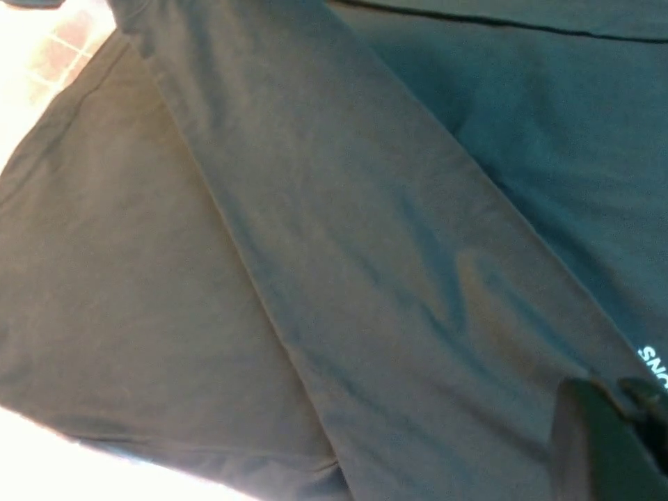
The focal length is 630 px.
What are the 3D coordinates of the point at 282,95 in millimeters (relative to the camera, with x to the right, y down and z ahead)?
(-38, -115, 473)

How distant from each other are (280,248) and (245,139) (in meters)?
0.097

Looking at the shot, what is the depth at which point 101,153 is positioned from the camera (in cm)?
50.4

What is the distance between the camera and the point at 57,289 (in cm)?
44.4

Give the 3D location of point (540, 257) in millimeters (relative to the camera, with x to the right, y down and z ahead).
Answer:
(125, 4, 378)

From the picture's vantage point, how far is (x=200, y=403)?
1.242 ft

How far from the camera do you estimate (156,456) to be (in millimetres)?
371

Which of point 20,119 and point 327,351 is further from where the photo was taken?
point 20,119

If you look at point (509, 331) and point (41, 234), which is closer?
point (509, 331)

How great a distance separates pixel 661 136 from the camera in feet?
1.336

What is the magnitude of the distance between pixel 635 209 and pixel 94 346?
35.4 centimetres

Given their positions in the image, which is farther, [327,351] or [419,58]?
[419,58]

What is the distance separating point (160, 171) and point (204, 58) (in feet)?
0.330

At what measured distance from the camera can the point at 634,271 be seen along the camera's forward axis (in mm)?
367

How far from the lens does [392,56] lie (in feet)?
1.602

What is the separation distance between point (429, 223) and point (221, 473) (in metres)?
0.196

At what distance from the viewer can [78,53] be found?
562 mm

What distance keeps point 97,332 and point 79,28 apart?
305mm

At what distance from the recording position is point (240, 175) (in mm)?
455

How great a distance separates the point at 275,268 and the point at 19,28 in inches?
14.67

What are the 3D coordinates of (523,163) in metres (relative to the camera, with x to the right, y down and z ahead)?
(0.126, -0.058, 0.417)
